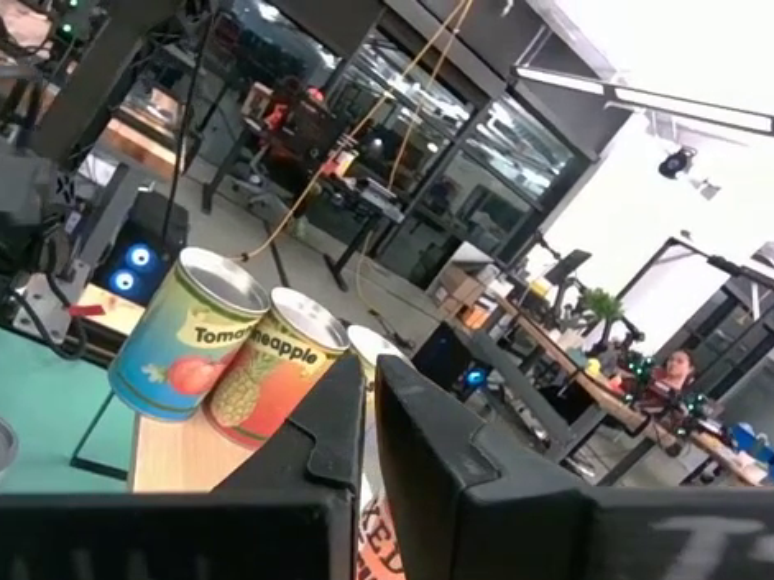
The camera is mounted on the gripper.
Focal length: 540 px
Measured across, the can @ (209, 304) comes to 62 mm.
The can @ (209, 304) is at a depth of 321 mm.
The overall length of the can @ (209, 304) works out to 115 mm.
